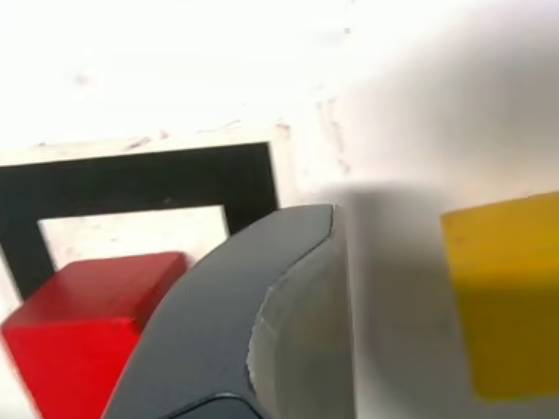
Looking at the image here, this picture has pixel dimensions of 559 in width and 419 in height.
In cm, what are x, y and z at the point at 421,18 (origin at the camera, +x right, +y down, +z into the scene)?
(3.7, -4.9, 15.1)

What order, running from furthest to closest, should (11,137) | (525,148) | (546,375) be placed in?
(11,137), (525,148), (546,375)

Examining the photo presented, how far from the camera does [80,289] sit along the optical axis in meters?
0.177

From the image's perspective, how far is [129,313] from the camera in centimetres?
15.7

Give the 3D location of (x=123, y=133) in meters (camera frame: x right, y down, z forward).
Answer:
(-0.046, -0.022, 0.178)

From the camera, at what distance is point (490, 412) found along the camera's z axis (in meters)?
0.192

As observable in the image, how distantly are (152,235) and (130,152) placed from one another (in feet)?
0.089

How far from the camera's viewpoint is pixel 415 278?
178mm

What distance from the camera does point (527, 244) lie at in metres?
0.135

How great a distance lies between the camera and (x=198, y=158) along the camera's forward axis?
0.177 m

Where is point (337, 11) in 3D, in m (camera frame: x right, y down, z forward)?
(0.015, -0.051, 0.154)

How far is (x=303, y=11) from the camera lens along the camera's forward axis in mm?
156

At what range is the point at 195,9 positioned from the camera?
0.529 feet

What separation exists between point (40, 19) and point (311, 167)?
0.084 meters

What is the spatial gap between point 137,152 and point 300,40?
5.9 centimetres

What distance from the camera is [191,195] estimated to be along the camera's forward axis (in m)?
0.182

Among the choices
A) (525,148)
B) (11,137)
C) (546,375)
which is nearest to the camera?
(546,375)

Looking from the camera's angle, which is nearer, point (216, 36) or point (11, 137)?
point (216, 36)

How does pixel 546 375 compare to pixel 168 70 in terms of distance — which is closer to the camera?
pixel 546 375

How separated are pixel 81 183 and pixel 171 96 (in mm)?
42

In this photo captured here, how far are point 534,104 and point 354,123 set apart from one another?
0.161 ft

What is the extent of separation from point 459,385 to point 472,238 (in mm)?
72

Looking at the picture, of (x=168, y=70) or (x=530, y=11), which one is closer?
(x=530, y=11)
